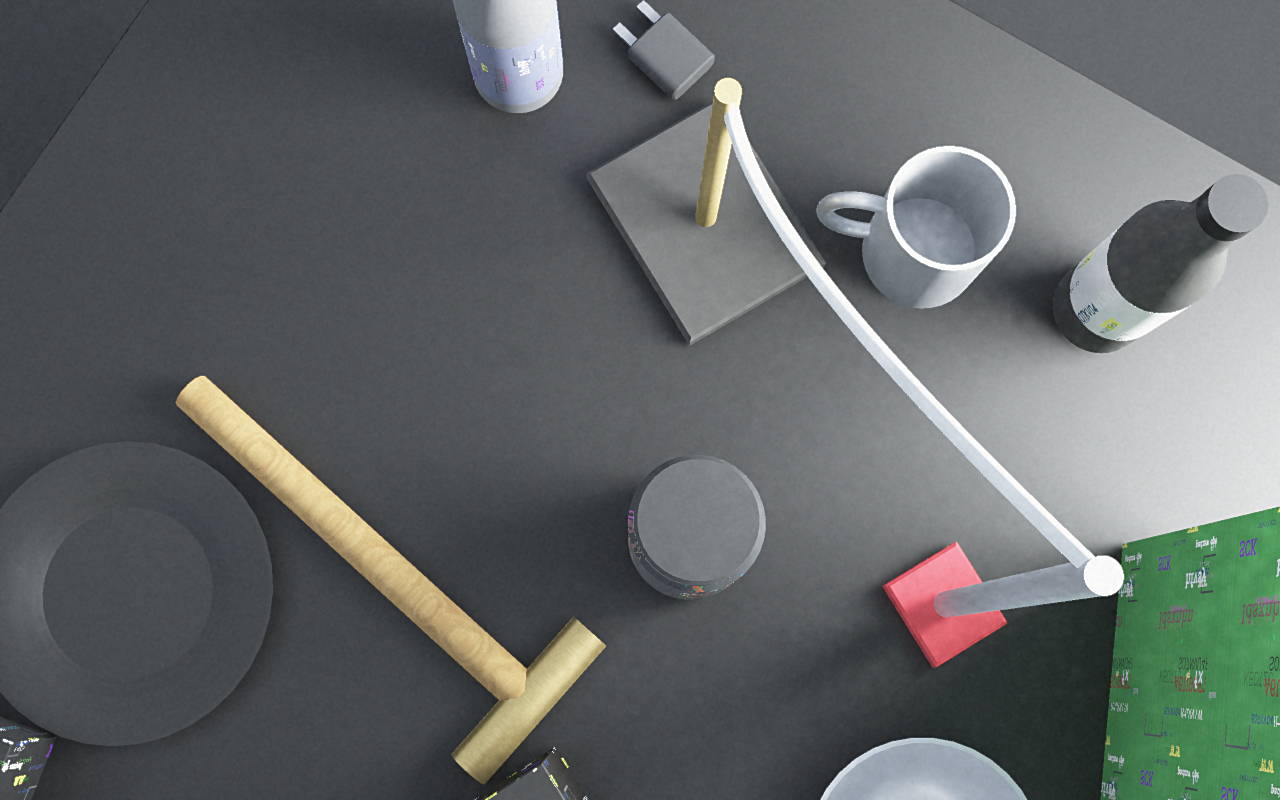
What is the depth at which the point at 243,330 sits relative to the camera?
993 millimetres

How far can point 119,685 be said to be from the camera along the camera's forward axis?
3.115 feet

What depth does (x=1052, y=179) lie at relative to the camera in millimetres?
1014

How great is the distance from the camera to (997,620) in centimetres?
95.1

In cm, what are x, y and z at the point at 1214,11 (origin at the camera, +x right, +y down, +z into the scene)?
(63.9, -43.2, 172.8)

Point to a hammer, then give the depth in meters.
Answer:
[406, 588], 0.941 meters

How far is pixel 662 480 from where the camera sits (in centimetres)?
85.0

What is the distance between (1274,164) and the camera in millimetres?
1699

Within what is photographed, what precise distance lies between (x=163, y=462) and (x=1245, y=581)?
629 millimetres

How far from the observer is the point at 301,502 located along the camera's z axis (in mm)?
950

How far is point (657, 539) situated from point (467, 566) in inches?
6.81

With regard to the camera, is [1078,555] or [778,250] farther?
[778,250]

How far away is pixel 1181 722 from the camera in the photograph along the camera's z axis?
0.83 meters

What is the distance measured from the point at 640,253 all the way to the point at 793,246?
0.634 feet

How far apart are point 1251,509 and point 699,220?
393 mm

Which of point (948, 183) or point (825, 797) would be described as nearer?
point (825, 797)

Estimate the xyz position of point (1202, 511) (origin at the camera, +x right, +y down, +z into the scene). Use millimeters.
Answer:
(354, 70, 979)

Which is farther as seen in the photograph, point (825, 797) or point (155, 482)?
point (155, 482)

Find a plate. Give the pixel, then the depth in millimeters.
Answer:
(128, 593), 961 millimeters
